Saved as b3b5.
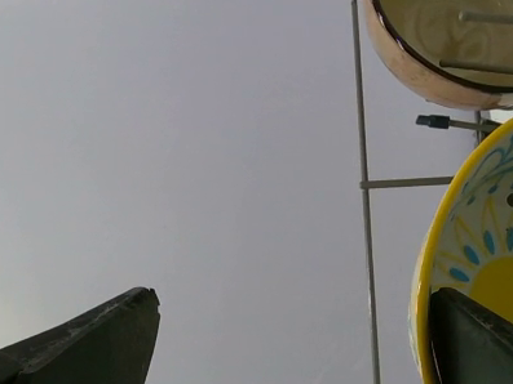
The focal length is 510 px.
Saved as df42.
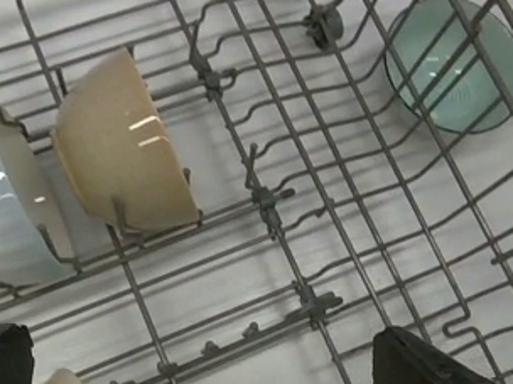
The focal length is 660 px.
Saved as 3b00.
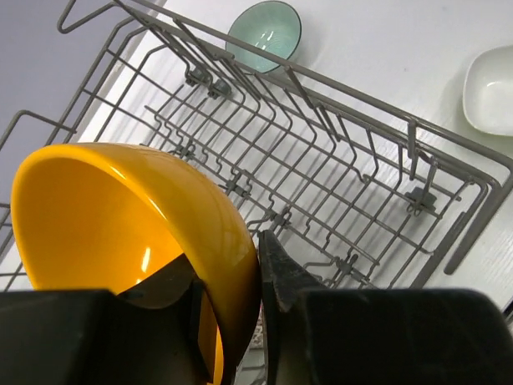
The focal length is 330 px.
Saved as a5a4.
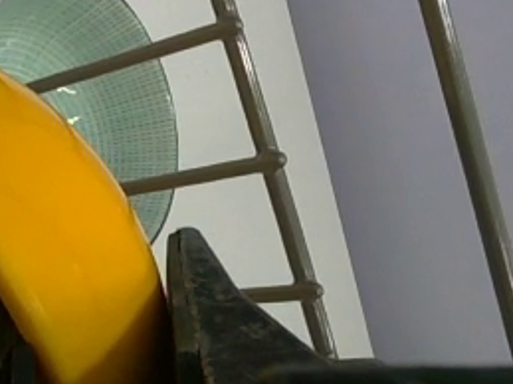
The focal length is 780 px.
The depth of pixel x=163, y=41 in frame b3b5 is 71 centimeters.
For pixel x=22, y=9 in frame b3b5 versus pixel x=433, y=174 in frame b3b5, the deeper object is pixel x=22, y=9 in frame b3b5.
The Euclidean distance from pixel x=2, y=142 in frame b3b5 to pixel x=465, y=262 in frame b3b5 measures 67 centimeters.
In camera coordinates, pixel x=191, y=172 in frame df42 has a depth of 49 centimeters.
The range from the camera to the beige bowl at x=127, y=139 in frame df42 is 38 centimeters.
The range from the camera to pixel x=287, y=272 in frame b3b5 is 58 centimeters.
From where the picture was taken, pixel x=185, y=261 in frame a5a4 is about 12 centimeters away.
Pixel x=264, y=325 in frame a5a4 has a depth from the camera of 9 centimeters.
